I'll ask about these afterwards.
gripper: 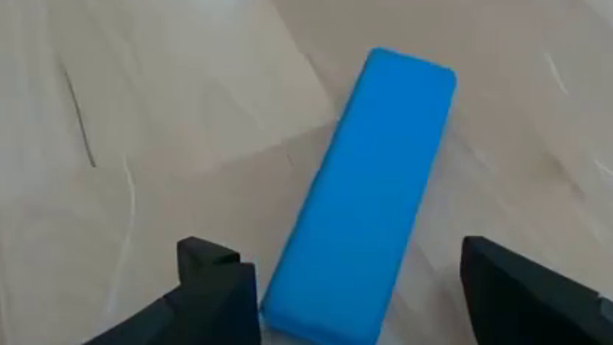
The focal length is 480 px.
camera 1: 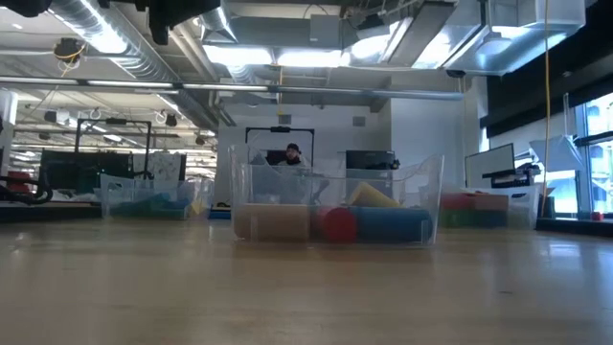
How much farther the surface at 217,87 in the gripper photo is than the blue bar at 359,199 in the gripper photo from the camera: 41 mm.
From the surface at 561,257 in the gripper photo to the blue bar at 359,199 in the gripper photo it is 53 mm.
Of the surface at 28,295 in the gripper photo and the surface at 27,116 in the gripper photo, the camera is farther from the surface at 27,116 in the gripper photo.
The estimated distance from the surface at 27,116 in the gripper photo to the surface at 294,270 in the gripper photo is 102 mm.
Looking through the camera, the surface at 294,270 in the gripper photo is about 100 mm away.
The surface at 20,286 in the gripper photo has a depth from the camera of 124 mm.
